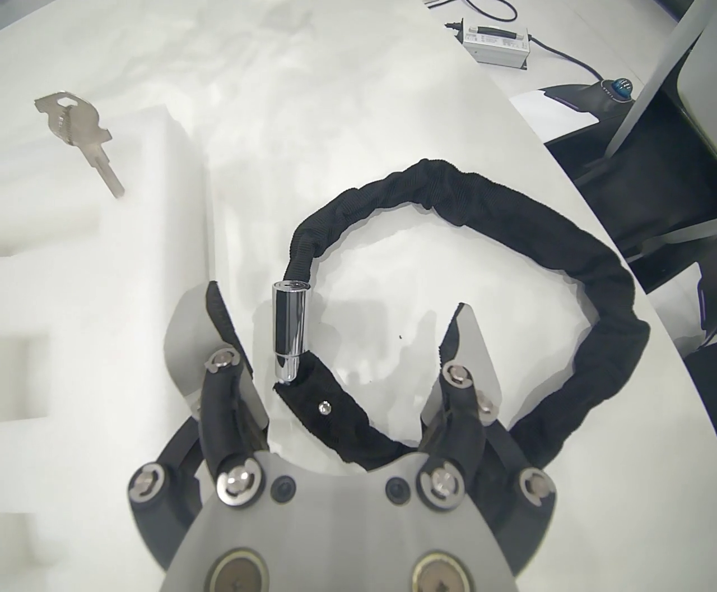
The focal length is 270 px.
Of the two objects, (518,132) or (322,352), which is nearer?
(322,352)

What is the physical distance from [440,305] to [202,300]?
0.13m

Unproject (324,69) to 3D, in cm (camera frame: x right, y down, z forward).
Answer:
(-1.5, -19.1, 21.4)

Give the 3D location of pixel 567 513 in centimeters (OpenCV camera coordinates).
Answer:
(12.8, 12.0, 13.9)

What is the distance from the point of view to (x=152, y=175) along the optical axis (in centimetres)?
14.6

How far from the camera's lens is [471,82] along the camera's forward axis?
0.21m

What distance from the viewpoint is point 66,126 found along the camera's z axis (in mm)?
117

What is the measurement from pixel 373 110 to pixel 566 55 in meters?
1.37

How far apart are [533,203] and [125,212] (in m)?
0.24

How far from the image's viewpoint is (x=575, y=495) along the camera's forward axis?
0.461 feet

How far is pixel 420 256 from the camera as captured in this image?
0.18m

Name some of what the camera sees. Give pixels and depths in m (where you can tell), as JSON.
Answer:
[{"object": "lock", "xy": [291, 331], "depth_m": 0.129}, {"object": "white foam tray", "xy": [112, 269], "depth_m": 0.137}, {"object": "black sleeved chain", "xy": [560, 253]}]

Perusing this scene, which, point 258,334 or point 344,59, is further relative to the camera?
point 344,59

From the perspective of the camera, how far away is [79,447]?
116 mm

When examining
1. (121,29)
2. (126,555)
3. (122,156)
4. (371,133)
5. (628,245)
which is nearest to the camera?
(126,555)

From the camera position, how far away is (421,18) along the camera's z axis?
0.759 feet

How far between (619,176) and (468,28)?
873mm

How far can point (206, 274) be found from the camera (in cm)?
17.1
